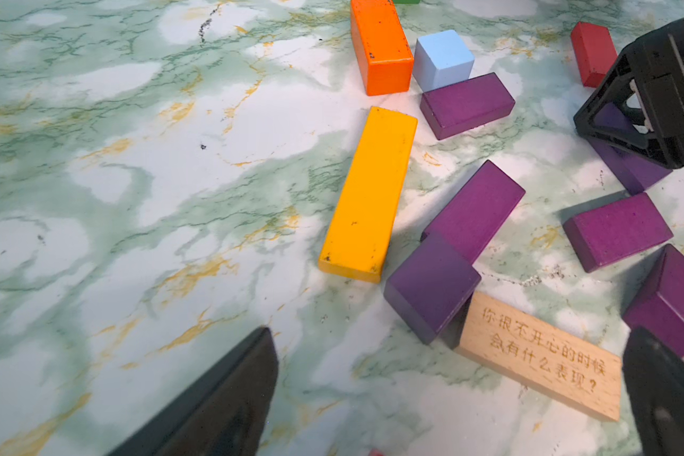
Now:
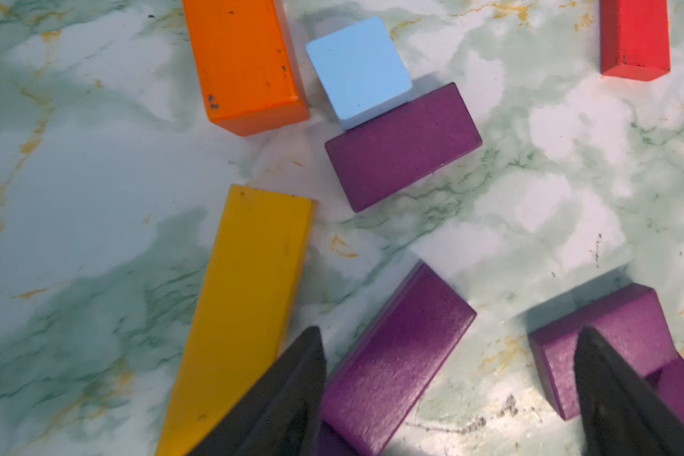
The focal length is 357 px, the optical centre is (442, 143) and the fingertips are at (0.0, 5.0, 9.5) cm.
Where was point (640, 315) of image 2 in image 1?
[640, 204]
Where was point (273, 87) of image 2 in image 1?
[401, 52]
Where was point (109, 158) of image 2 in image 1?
[293, 100]
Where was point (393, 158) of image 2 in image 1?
[464, 103]
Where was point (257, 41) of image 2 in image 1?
[392, 34]
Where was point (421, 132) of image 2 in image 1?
[479, 91]
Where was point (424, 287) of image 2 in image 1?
[489, 171]
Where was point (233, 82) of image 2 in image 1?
[381, 48]
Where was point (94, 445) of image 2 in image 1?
[270, 256]
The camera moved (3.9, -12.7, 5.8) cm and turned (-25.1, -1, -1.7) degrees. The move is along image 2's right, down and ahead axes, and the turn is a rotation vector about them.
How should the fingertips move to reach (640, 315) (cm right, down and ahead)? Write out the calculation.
In image 1: (640, 204)
Lens distortion: small
Without the rotation = (640, 204) rotated by (25.1, 1, 1.7) degrees = (653, 51)
Parallax in y = 51 − 315 = -264 px
Pixels from centre = 51 − 143 = -92 px
Depth = (focal length × move down − pixels from centre × move ahead) / parallax = (357 × (-12.7) − (-92) × 5.8) / (-264) = (-4533.9 − (-533.6)) / (-264) = -4000.3 / (-264) = 15.2 cm
Right of the camera ≈ 8.4 cm
Down from the camera ≈ 6.9 cm
From the fingertips = (right, down, depth) − fingertips = (8.4, 6.9, 15.2) − (0.0, 5.0, 9.5) = (8.4, 1.9, 5.7) cm
Between the fingers? no
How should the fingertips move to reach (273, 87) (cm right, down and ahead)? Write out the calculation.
In image 1: (401, 52)
Lens distortion: small
Without the rotation = (401, 52) rotated by (25.1, 1, 1.7) degrees = (404, -151)
Parallax in y = -151 − 87 = -238 px
Pixels from centre = -151 − 143 = -294 px
Depth = (focal length × move down − pixels from centre × move ahead) / parallax = (357 × (-12.7) − (-294) × 5.8) / (-238) = (-4533.9 − (-1705.2)) / (-238) = -2828.7 / (-238) = 11.9 cm
Right of the camera ≈ -5.6 cm
Down from the camera ≈ -1.7 cm
From the fingertips = (right, down, depth) − fingertips = (-5.6, -1.7, 11.9) − (0.0, 5.0, 9.5) = (-5.6, -6.7, 2.4) cm
Between the fingers? no
